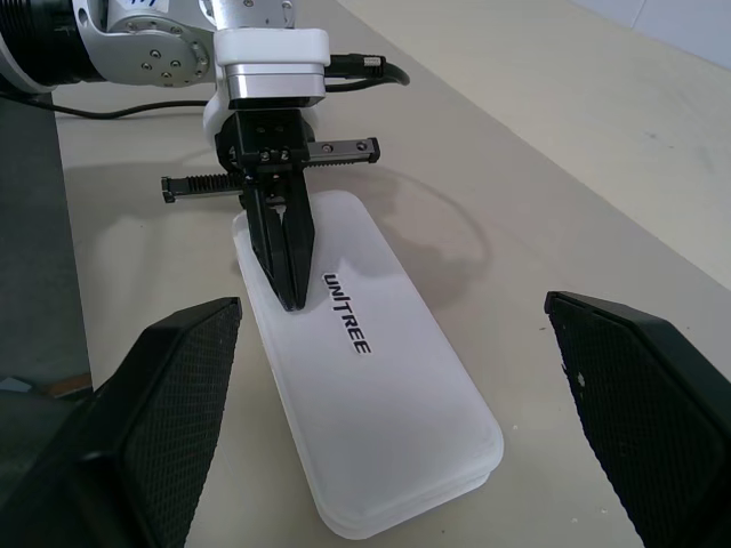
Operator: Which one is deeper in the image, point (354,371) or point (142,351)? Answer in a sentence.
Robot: Of point (142,351) and point (354,371), the camera is farther from point (354,371).
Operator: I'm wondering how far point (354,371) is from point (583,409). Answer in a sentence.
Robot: Measured point to point, point (583,409) and point (354,371) are 15.8 centimetres apart.
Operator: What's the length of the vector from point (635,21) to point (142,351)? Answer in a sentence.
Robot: As the crow flies, point (635,21) to point (142,351) is 86.0 centimetres.
